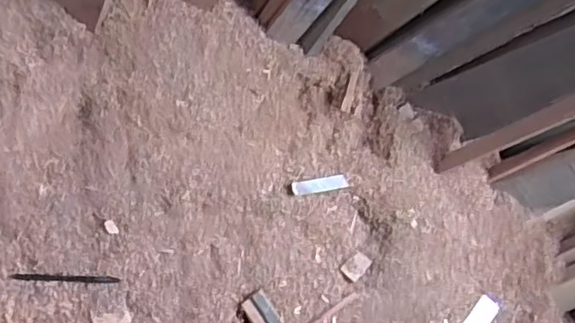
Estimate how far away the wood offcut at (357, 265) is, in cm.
101.0
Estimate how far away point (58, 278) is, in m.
0.819
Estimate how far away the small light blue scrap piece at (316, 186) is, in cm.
96.2
